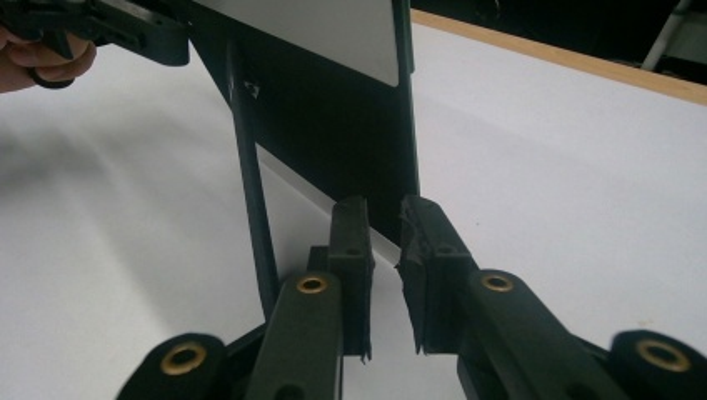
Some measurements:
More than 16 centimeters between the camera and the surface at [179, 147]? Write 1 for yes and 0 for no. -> 1
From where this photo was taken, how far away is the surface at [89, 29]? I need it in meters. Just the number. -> 0.173
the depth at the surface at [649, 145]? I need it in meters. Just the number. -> 0.272
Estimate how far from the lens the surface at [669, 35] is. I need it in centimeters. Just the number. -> 126.8
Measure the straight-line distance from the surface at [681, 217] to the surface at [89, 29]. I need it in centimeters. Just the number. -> 34.6
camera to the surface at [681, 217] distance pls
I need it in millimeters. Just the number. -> 222
